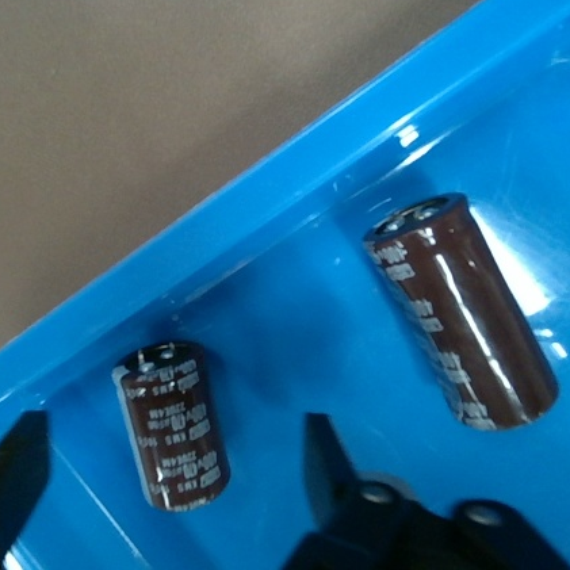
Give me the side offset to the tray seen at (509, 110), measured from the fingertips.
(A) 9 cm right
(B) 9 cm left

(A)

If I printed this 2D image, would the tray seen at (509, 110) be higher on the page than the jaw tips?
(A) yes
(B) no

(A)

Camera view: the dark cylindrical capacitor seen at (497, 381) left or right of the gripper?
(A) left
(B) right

(B)

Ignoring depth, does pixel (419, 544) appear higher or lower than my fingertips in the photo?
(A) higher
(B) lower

(B)

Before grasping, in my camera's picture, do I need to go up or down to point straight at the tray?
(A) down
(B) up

(B)

